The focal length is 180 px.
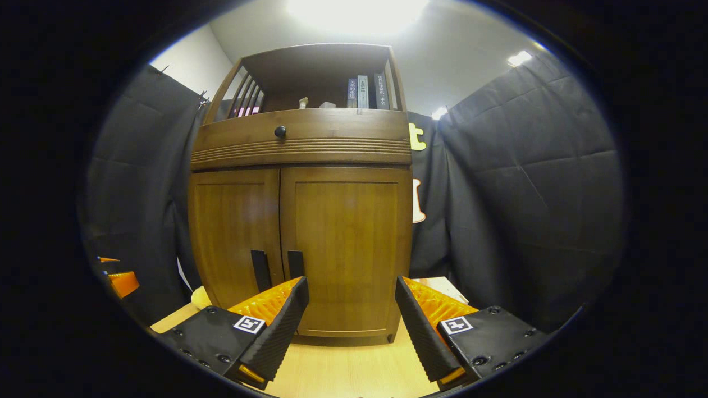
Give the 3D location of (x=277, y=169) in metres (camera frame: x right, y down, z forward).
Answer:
(-0.156, -0.069, 0.337)

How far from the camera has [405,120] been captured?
14.33 inches

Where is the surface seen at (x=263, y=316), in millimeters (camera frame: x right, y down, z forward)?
(-53, 77, 73)

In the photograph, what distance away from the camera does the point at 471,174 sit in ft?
2.88

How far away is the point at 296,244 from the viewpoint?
0.34 m

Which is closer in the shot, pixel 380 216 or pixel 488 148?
pixel 380 216

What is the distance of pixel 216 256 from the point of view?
319mm

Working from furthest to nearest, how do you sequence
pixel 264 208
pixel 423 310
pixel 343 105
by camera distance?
pixel 343 105 → pixel 264 208 → pixel 423 310

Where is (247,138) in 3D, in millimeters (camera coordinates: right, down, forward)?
(-233, -153, 326)

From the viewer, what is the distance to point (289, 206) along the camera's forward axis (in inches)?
13.35

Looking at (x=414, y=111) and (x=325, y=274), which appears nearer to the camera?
(x=325, y=274)

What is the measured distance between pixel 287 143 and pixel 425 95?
56.48 inches

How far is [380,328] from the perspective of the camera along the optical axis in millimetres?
357

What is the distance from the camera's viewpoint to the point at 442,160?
3.573ft

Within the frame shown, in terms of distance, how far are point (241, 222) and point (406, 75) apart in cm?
158.9

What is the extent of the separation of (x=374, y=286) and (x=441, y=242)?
80.3 centimetres

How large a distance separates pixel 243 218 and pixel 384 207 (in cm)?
29.9

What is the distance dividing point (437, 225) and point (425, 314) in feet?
3.42

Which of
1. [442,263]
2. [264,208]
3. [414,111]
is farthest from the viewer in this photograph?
[414,111]

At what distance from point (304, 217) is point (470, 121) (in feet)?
3.70

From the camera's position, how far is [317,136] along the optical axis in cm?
34.0

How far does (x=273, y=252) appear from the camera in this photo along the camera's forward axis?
0.33 m

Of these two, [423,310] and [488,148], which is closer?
[423,310]
